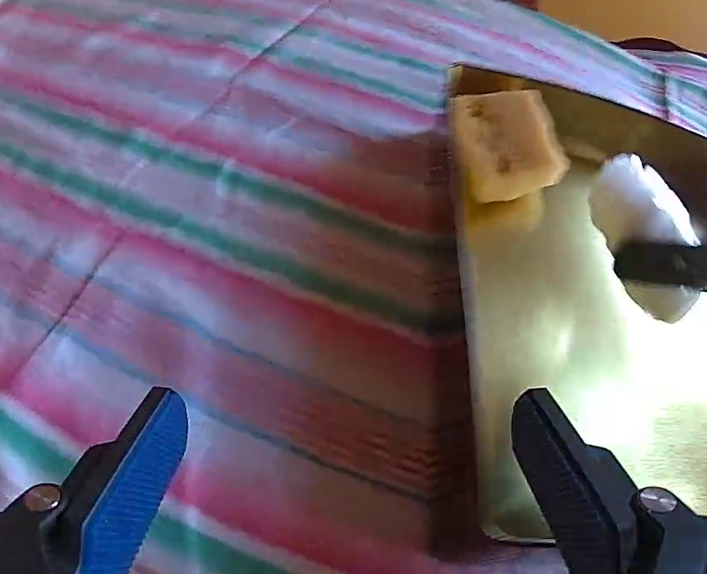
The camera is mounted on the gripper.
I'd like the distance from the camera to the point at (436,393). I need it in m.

0.224 meters.

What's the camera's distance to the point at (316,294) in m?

0.245 meters.

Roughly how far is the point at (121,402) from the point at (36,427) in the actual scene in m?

0.040 meters.

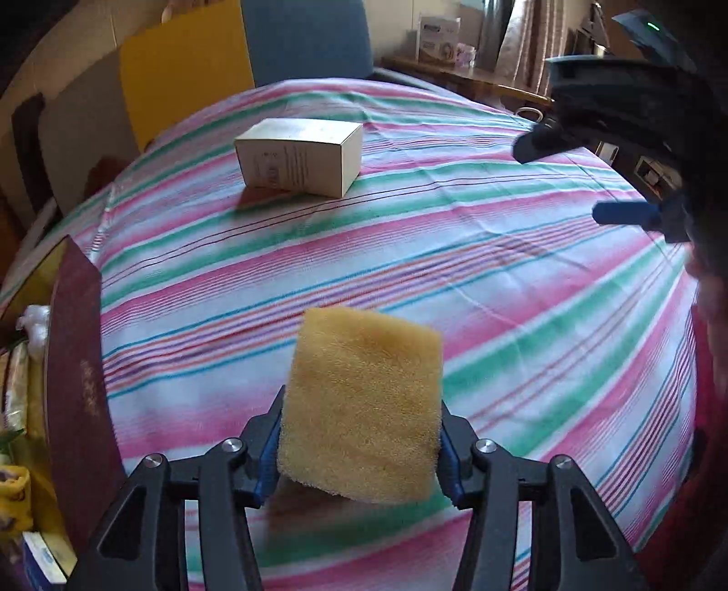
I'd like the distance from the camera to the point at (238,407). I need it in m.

0.122 meters.

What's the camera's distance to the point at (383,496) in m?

0.076 meters.

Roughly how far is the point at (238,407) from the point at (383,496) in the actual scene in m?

0.081 meters.

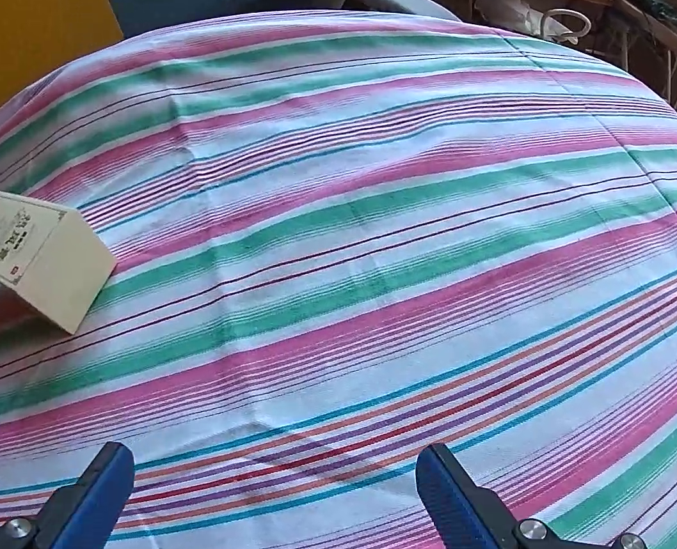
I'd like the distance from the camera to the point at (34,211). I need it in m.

0.163 meters.

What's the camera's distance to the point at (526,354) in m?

0.166 meters.

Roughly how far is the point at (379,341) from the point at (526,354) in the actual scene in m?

0.070 meters.

